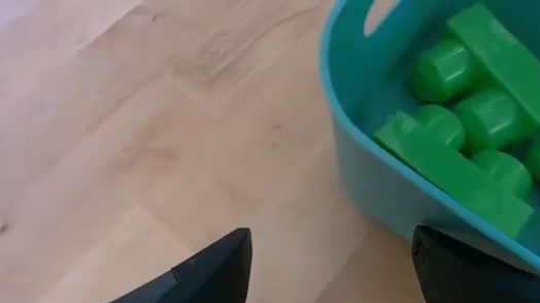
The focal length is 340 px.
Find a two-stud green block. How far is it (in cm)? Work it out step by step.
Location: (479, 63)
Edges: (439, 43), (530, 133)
Size in pixels = √((530 - 439)² + (133 - 43)²) = 128 px
True size ≈ 5.5 cm
Distance from the camera = focal length · true size / size in pixels = 340 · 5.5 / 128 = 14.6 cm
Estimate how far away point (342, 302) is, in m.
0.142
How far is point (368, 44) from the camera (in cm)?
13.1
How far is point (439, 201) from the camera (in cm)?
8.7
